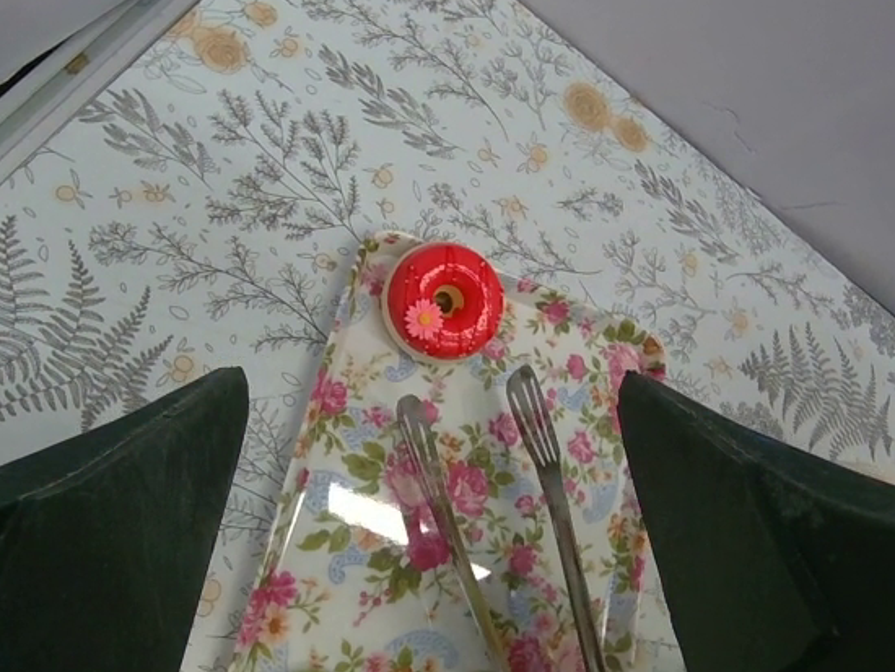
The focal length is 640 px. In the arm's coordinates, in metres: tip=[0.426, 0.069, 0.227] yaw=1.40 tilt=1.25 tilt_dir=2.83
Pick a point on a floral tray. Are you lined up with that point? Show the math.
Floral tray: at (357, 601)
Spot straight below the gripper: (288, 464)
Error right in the picture ≈ 0.043 m
Error up in the picture ≈ -0.065 m
Picture right, in the arm's axes = (cos(yaw), sin(yaw)) = (cos(1.40), sin(1.40)) = (0.170, 0.985)
Picture up, in the arm's axes = (-sin(yaw), cos(yaw)) = (-0.985, 0.170)
Move = error right × picture right + error up × picture up = 0.043 × (0.170, 0.985) + (-0.065) × (-0.985, 0.170) = (0.071, 0.031) m
New position = tip + move = (0.426, 0.069) + (0.071, 0.031) = (0.497, 0.100) m
Length of the move = √(0.071² + 0.031²) = 0.077 m
Lined up (within 0.02 m)? 0.077 ≥ 0.02, so no
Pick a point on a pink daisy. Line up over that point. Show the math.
Pink daisy: at (425, 313)
Spot straight below the gripper: (288, 464)
Error right in the picture ≈ 0.060 m
Error up in the picture ≈ 0.077 m
Picture right, in the arm's axes = (cos(yaw), sin(yaw)) = (cos(1.40), sin(1.40)) = (0.170, 0.985)
Picture up, in the arm's axes = (-sin(yaw), cos(yaw)) = (-0.985, 0.170)
Move = error right × picture right + error up × picture up = 0.060 × (0.170, 0.985) + 0.077 × (-0.985, 0.170) = (-0.066, 0.072) m
New position = tip + move = (0.426, 0.069) + (-0.066, 0.072) = (0.360, 0.141) m
Length of the move = √((-0.066)² + 0.072²) = 0.098 m
Lined up already (within 0.02 m)? 0.098 ≥ 0.02, so no
